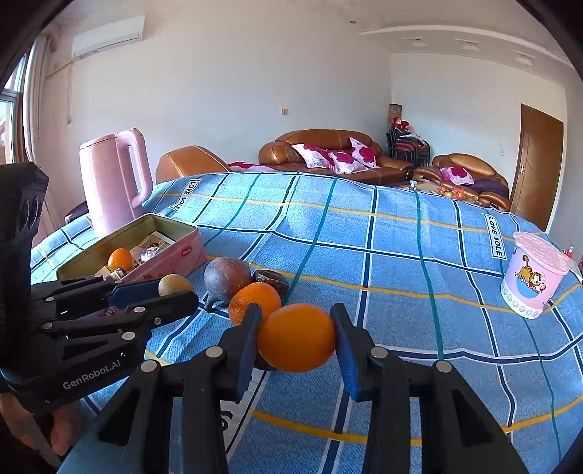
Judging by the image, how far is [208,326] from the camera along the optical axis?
0.189 meters

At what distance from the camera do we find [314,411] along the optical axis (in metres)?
0.124

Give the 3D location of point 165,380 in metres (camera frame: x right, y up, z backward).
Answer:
(-0.046, -0.047, -0.061)

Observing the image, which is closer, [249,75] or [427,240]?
[427,240]

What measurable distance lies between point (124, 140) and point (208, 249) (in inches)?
11.89

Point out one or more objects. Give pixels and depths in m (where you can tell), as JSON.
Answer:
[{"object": "pink cartoon cup", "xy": [534, 275]}, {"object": "pink kettle", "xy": [115, 179], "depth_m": 0.330}, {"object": "orange", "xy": [297, 337], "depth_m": 0.096}]

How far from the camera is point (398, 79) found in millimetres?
2978

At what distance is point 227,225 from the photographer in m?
0.366

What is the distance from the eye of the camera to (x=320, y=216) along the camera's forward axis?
0.354 m

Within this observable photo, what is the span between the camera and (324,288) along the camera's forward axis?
0.235m

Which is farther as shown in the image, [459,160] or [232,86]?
[459,160]

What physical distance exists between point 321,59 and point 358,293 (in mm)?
3385

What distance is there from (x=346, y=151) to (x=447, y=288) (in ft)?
9.472

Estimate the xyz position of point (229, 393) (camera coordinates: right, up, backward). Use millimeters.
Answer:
(-22, -48, -62)

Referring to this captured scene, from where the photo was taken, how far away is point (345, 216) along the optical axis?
1.142ft

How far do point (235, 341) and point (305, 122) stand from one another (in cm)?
305.9

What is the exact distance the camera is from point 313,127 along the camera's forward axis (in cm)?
270.0
